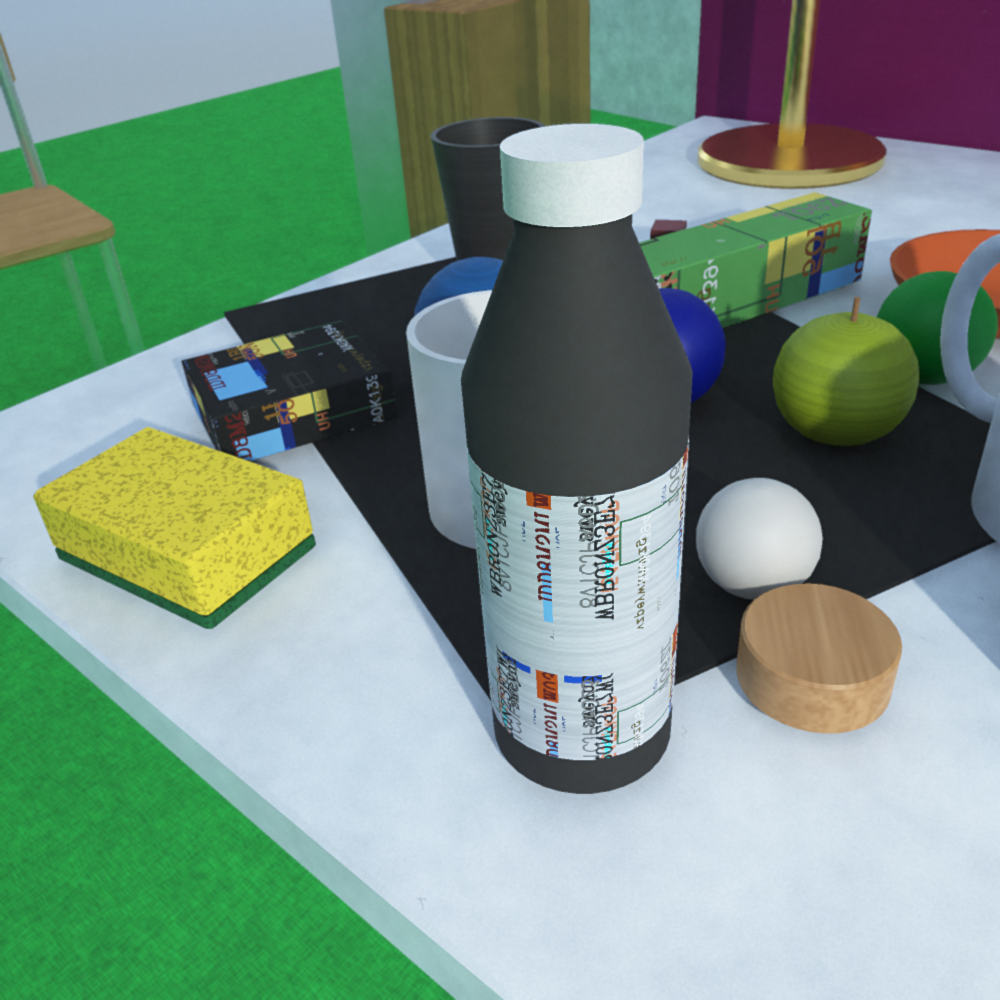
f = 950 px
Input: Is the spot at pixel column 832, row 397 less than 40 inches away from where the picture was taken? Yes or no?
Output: Yes
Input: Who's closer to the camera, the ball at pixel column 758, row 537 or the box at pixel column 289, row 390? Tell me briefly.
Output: Closer: the ball
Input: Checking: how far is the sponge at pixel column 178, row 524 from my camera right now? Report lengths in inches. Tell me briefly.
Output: Close to 13.8 inches.
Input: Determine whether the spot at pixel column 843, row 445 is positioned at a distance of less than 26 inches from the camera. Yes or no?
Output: Yes
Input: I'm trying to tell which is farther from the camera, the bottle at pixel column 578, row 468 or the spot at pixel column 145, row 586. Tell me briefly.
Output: The spot at pixel column 145, row 586 is more distant.
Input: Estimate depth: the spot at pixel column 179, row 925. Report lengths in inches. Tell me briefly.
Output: About 44.1 inches from the camera.
